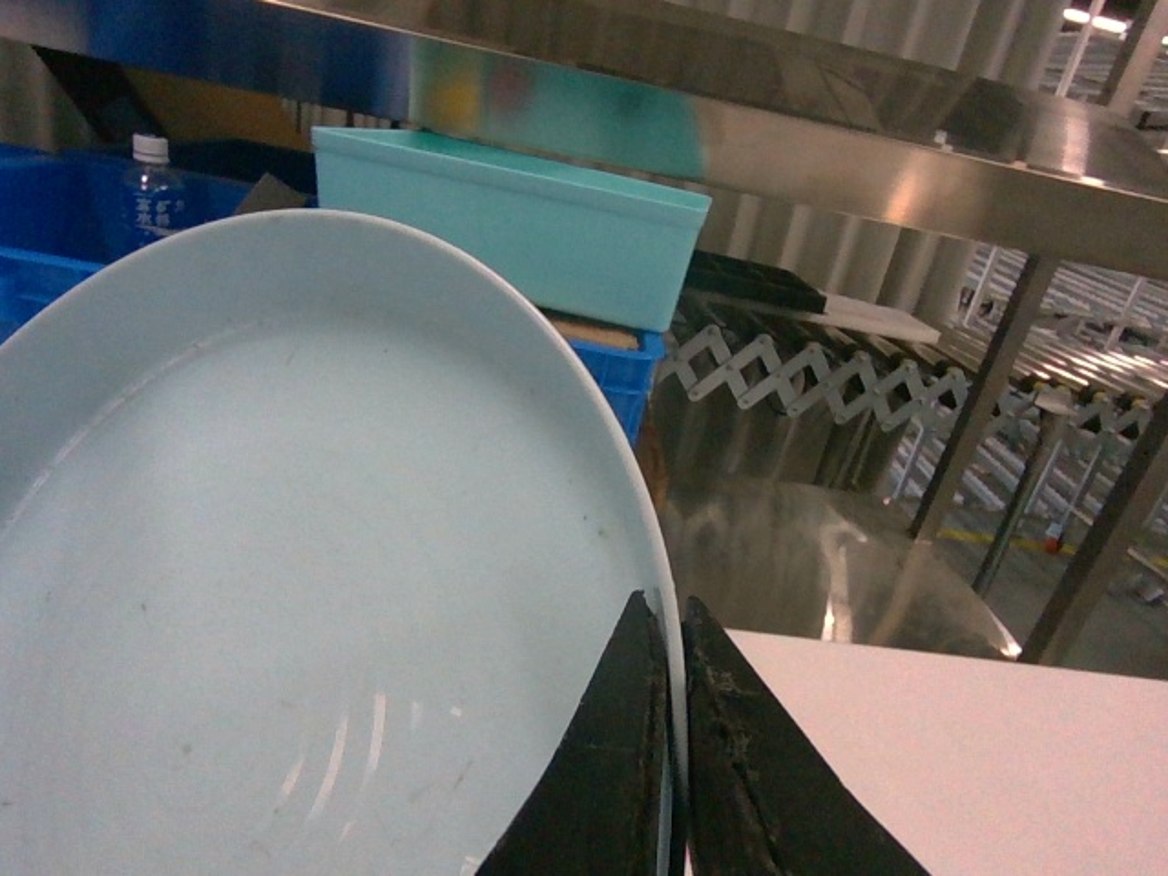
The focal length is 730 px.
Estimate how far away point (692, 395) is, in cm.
146.0
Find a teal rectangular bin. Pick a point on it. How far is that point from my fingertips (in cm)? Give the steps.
Where the fingertips would meet: at (660, 620), depth ≈ 10.1 cm
Teal rectangular bin: at (594, 245), depth ≈ 58.0 cm
Forward = object depth − fingertip depth = 58.0 − 10.1 = 47.9 cm
Right of the fingertips ≈ -1.0 cm
Down from the fingertips ≈ -18.9 cm
Straight-line distance = √(forward² + right² + down²) = √(47.9² + (-1.0)² + (-18.9)²) = 51.5 cm
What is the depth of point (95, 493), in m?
0.147
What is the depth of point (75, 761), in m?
0.128
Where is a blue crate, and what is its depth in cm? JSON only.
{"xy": [623, 373], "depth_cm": 55.5}
